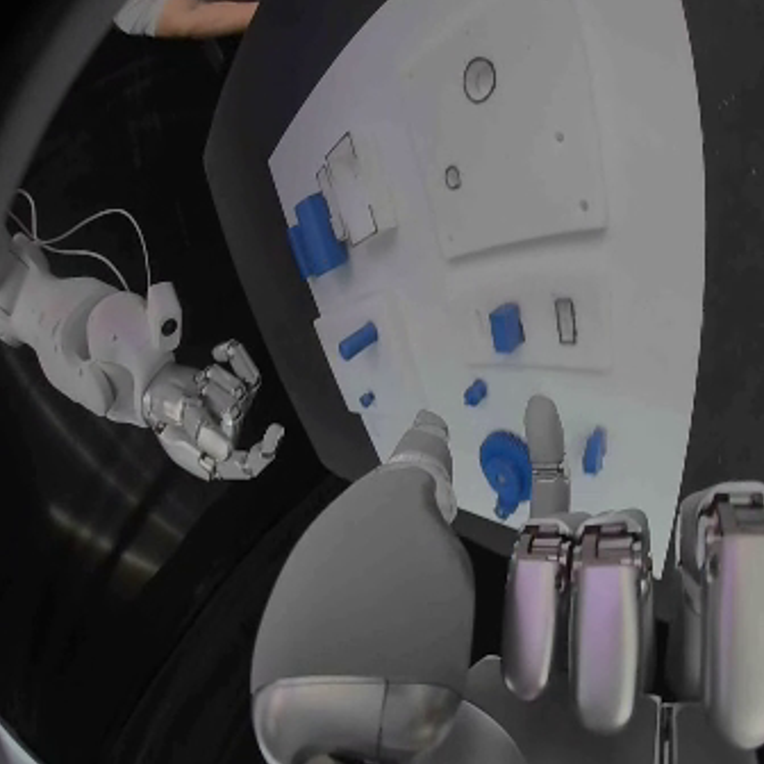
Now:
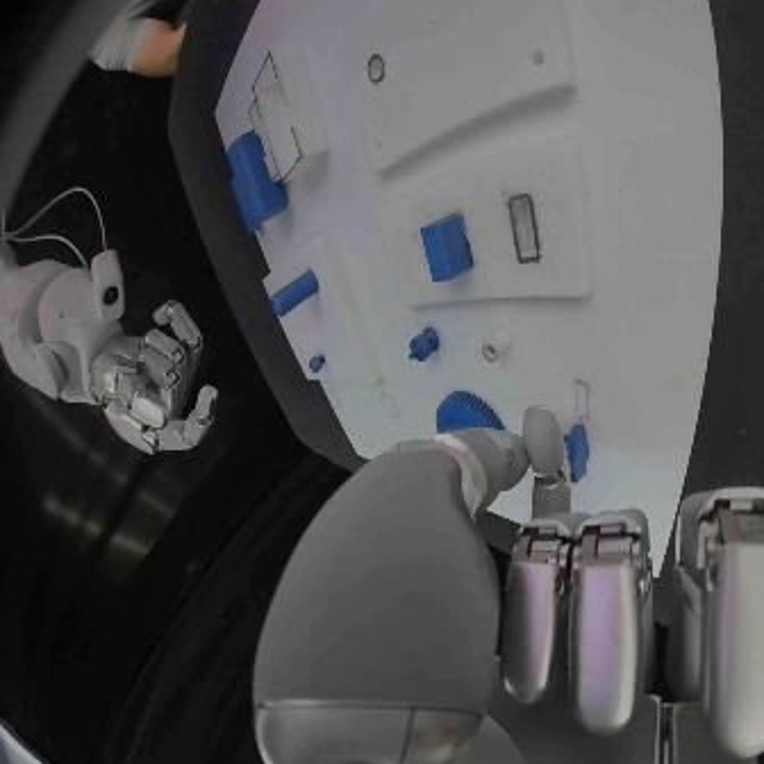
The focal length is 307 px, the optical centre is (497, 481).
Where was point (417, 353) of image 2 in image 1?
[470, 400]
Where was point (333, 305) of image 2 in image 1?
[390, 354]
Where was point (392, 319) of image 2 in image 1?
[445, 371]
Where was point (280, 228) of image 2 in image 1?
[337, 280]
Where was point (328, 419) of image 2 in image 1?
[363, 449]
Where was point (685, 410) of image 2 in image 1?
[676, 448]
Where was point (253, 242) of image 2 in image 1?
[304, 286]
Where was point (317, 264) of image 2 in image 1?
[378, 318]
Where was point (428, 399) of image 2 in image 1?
[475, 435]
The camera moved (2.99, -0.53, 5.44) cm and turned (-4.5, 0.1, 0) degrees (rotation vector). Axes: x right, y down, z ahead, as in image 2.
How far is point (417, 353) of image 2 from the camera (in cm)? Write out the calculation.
Match in image 1: (470, 400)
Lens distortion: too large to triangulate
Depth by eye: about 19.1 cm
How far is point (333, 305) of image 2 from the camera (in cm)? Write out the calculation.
Match in image 1: (390, 354)
Lens distortion: too large to triangulate
Depth by eye: about 21.2 cm
